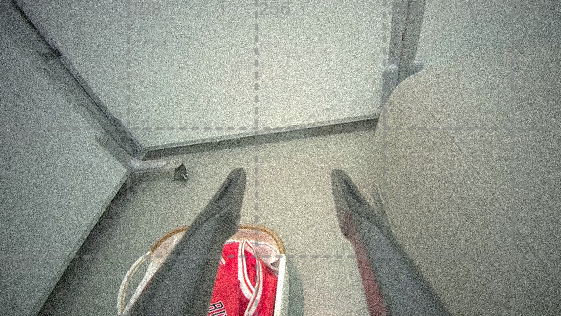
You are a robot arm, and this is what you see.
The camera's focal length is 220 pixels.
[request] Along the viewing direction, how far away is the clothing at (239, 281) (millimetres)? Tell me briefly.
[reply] The camera is 349 mm from the clothing at (239, 281).
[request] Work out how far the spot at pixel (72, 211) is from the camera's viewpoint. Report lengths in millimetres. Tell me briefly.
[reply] Roughly 593 mm.
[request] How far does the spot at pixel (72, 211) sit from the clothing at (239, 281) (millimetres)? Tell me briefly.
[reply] That's roughly 582 mm.
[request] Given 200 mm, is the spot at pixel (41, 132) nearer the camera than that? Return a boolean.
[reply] False
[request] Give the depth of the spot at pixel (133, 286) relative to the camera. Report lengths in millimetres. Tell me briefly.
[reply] I'd estimate 552 mm.
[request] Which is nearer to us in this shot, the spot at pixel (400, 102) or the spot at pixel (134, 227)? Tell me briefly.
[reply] The spot at pixel (400, 102) is nearer the lens.
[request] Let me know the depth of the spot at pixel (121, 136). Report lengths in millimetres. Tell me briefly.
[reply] Roughly 822 mm from the viewpoint.
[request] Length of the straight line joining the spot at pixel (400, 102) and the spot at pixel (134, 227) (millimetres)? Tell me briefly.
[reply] Looks like 833 mm.
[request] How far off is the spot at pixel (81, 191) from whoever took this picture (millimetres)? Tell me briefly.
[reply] Roughly 625 mm from the viewpoint.
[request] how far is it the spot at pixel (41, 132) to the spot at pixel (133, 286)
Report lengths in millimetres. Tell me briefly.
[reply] It's about 471 mm.
